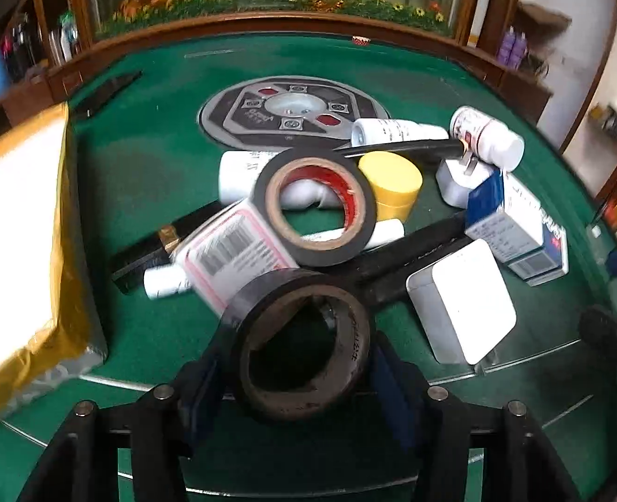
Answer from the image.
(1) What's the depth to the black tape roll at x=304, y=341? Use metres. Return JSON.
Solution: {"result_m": 0.126}
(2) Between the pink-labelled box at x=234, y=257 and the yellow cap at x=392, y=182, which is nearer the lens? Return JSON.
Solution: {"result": "pink-labelled box"}
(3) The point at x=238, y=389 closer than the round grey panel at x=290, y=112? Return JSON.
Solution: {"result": true}
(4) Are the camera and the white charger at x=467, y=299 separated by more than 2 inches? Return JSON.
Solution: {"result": true}
